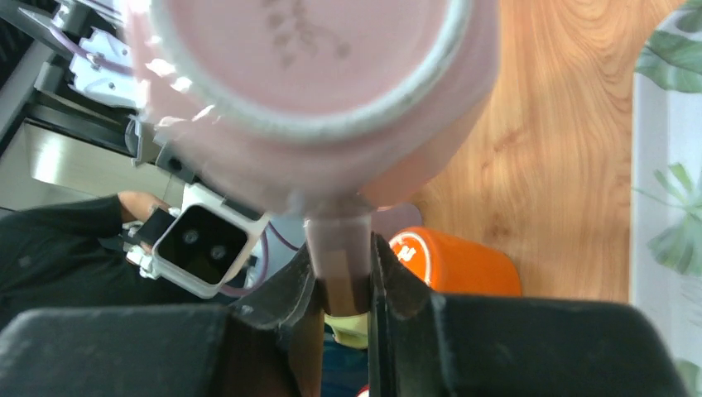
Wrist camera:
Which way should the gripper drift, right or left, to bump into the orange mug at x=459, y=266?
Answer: Right.
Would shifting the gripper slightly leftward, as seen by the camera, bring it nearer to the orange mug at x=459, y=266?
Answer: No.
